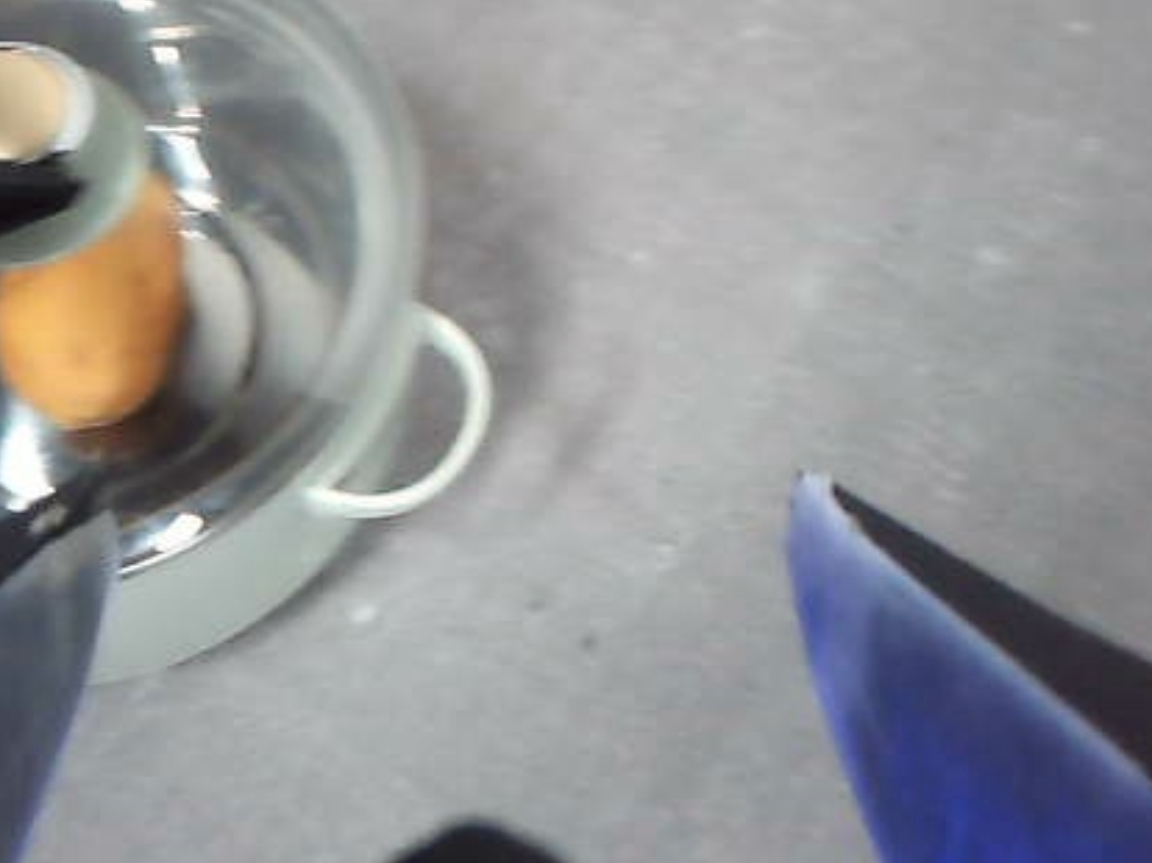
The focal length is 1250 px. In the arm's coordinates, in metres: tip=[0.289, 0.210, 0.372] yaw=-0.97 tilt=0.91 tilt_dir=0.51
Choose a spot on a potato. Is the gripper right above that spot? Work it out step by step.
Potato: at (79, 327)
Spot straight below the gripper: (333, 850)
Gap right in the image ≈ -0.094 m
Gap up in the image ≈ 0.144 m
Image right, in the arm's axes = (cos(yaw), sin(yaw)) = (cos(-0.97), sin(-0.97)) = (0.565, -0.825)
Image up, in the arm's axes = (-sin(yaw), cos(yaw)) = (0.825, 0.565)
Move = gap right · image right + gap up · image up = -0.094 · (0.565, -0.825) + 0.144 · (0.825, 0.565) = (0.066, 0.159) m
Goal = tip + move = (0.289, 0.210) + (0.066, 0.159) = (0.355, 0.369) m
Distance to move = √(0.066² + 0.159²) = 0.172 m
Lined up (within 0.02 m)? 0.172 ≥ 0.02, so no
